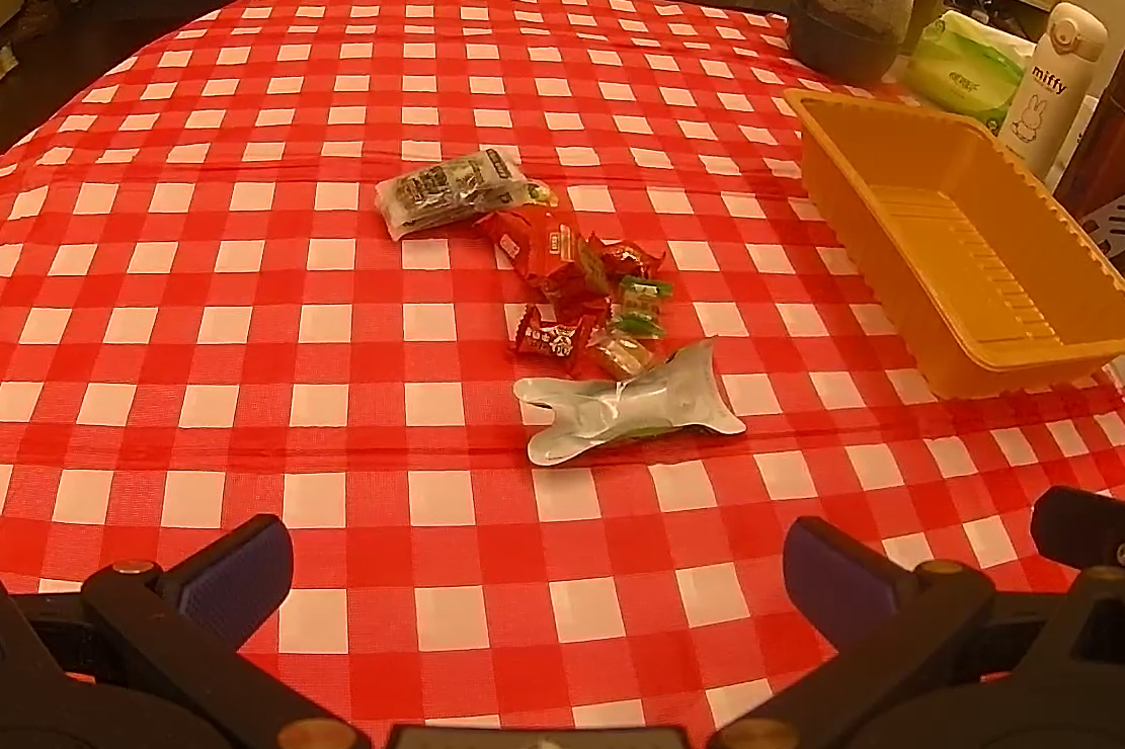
**xyz of the dark packet relative to the camera, in mm, axes x right, y down, z forward.**
[-53, -86, 437]

**What is the position of the silver pouch expressed in the camera frame? Axes: x right, y down, z forward. Answer in mm.**
[41, 31, 345]

